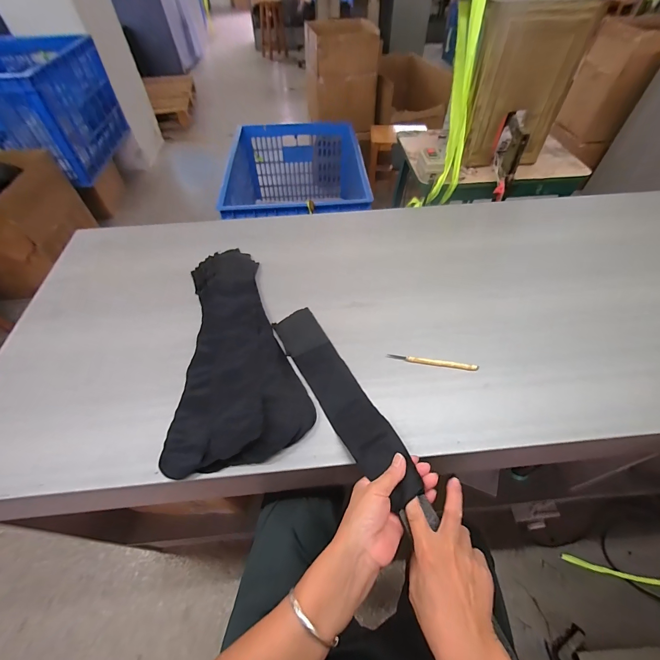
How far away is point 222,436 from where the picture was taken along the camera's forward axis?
446mm

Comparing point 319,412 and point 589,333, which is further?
point 589,333

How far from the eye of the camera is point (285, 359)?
53.7cm

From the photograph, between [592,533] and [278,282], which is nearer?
[278,282]

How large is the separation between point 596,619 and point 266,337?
3.976ft

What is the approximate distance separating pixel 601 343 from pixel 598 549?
79.9cm

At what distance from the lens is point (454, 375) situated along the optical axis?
1.714 ft

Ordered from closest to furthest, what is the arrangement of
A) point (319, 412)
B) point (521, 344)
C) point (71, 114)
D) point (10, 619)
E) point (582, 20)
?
point (319, 412) < point (521, 344) < point (582, 20) < point (10, 619) < point (71, 114)

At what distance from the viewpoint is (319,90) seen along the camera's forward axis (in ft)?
5.850

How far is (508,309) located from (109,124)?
93.00 inches

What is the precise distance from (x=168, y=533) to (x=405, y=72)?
8.932ft

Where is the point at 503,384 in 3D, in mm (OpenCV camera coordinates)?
(283, 88, 528)

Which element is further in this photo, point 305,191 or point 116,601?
point 305,191

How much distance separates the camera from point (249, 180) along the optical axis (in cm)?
183.0

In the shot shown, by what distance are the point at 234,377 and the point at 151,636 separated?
0.905m

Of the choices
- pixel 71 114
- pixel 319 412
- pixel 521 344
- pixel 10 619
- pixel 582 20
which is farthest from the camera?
pixel 71 114

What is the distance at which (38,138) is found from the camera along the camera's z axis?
152.7 centimetres

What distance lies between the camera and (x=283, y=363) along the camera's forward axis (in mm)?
530

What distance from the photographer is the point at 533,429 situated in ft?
1.546

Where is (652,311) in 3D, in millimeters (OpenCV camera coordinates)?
(590, -33, 593)

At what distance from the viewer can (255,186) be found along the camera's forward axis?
1886 millimetres

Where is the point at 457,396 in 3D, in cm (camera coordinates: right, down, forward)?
(19.8, 10.3, 50.4)

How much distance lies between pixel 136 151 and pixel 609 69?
2.798m
